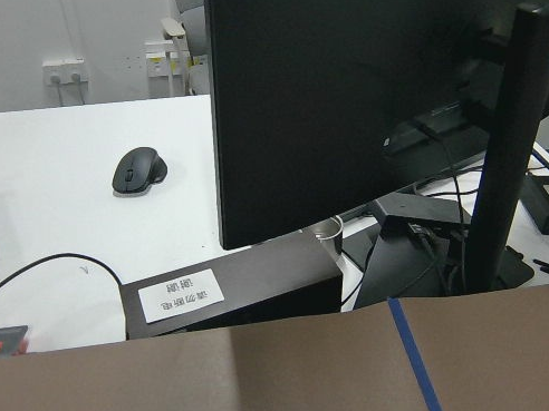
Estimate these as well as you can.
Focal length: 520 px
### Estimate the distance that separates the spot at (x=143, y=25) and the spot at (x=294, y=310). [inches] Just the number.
74

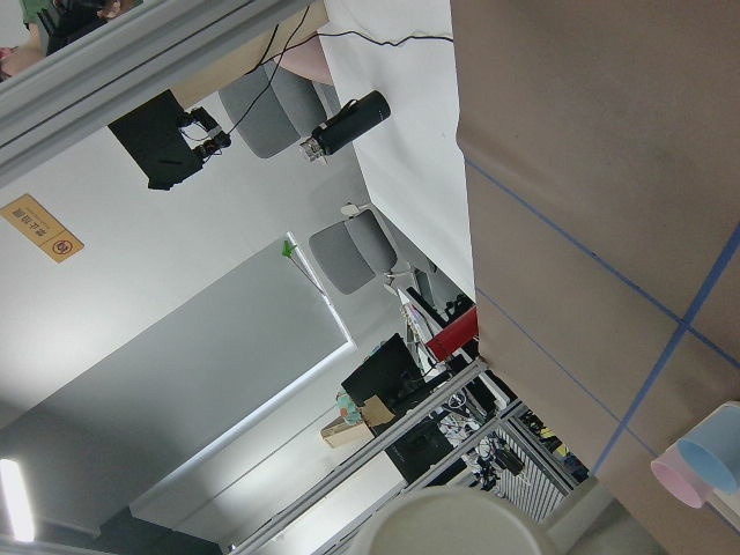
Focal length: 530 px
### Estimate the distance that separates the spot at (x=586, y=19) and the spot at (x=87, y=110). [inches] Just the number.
18

